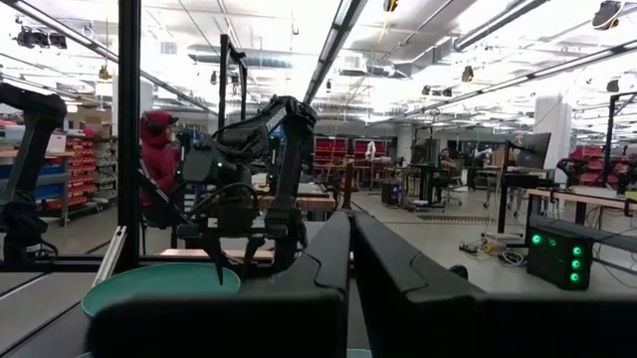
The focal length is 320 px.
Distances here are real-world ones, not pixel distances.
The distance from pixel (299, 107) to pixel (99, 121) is 17.1 ft.
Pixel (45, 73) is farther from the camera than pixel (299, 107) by 12.7 ft.
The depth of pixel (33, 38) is 13.9 ft.
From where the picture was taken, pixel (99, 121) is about 15.7 ft away.
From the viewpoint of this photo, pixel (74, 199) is 14.2 ft away.
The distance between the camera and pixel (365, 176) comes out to 17.7 ft.
